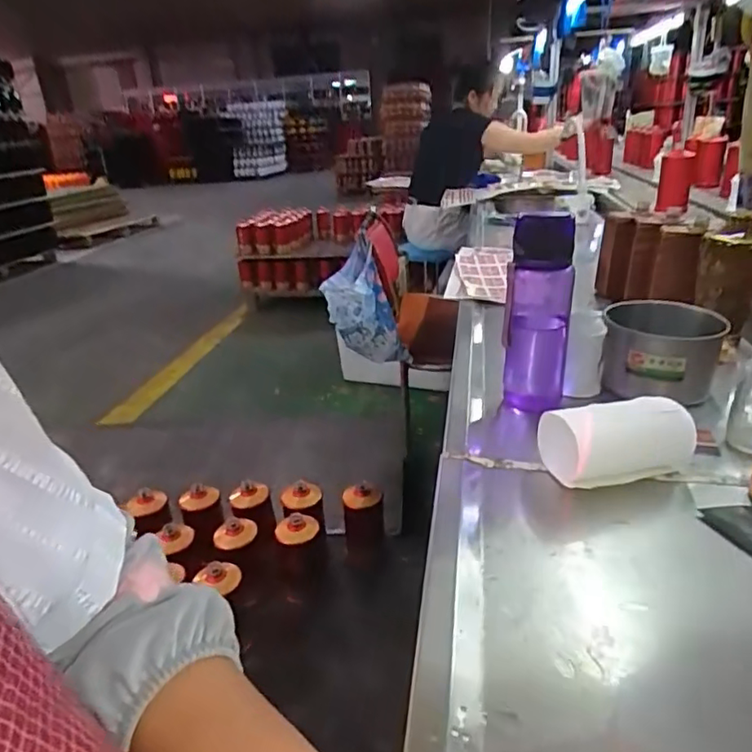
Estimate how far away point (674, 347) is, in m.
0.685
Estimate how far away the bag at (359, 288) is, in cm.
144.2
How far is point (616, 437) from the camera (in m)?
0.543
